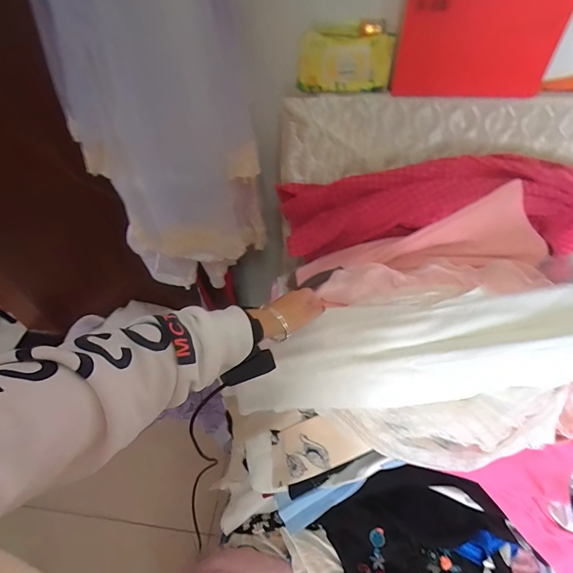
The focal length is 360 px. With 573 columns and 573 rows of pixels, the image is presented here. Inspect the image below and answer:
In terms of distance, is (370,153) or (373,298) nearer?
(373,298)

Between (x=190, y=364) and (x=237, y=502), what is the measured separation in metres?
0.435

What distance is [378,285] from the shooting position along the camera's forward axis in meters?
0.648

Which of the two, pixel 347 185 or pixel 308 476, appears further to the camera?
pixel 347 185

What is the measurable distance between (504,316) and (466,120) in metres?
0.464

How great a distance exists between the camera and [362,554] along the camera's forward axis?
1.970ft

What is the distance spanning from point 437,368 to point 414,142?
533 mm

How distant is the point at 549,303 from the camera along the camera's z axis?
21.18 inches

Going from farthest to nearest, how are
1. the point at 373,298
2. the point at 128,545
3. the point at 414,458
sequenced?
the point at 128,545, the point at 373,298, the point at 414,458

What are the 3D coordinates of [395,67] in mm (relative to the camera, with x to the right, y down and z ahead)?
(221, -444, 731)

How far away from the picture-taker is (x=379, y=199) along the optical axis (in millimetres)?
738

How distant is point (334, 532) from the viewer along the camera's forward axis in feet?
2.034

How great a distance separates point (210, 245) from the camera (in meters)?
0.825

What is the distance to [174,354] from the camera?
1.185ft

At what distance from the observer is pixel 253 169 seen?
2.472 ft

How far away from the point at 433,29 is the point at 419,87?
0.406ft

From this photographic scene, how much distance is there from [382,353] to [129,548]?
1060 millimetres

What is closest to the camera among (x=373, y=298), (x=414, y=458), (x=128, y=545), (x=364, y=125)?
(x=414, y=458)

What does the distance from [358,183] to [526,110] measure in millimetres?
382

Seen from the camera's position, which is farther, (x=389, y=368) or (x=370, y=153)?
(x=370, y=153)

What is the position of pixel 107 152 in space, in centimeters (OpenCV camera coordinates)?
(-36.6, -27.5, 73.8)

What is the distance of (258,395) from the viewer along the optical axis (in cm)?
62.5

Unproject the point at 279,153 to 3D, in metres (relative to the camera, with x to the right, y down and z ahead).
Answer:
(-0.018, -0.332, 0.902)
